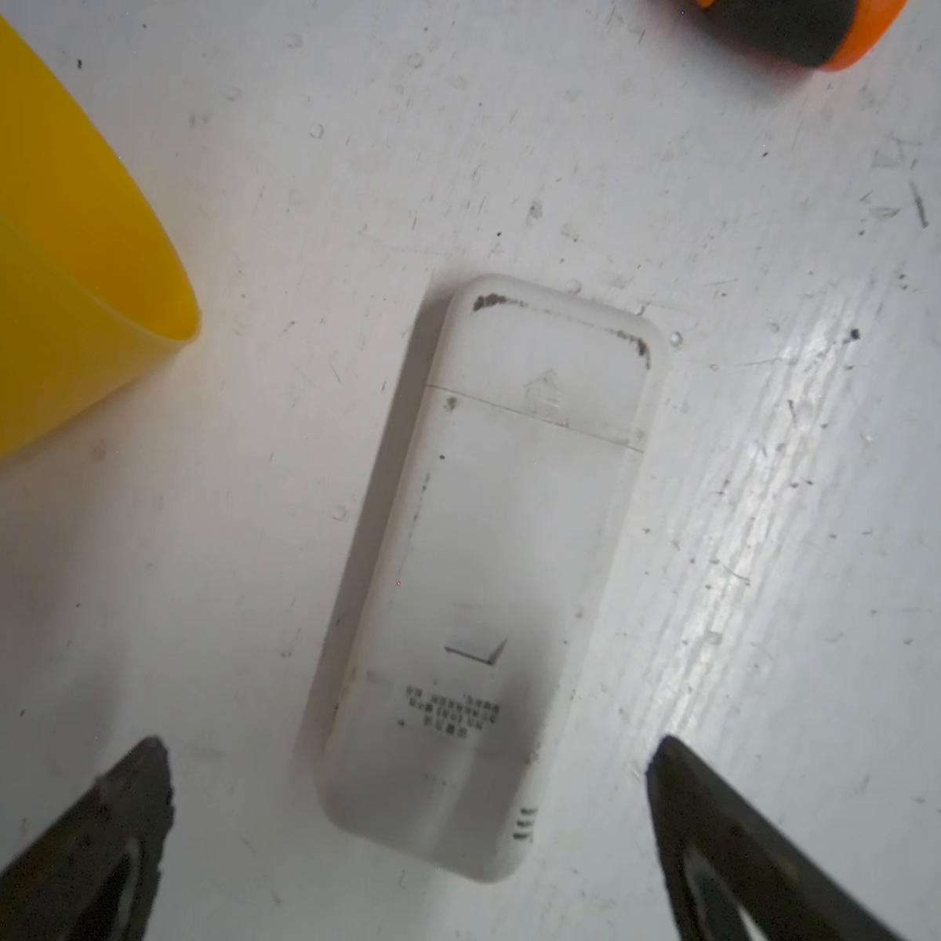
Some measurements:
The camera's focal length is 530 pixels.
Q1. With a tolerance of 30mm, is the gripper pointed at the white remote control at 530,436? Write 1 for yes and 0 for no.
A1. 0

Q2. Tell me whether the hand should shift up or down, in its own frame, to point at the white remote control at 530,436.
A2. up

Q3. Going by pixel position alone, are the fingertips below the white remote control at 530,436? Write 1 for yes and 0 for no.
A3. 1

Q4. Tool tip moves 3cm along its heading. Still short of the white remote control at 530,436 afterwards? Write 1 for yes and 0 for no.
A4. 1

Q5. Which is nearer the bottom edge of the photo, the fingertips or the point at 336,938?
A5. the point at 336,938

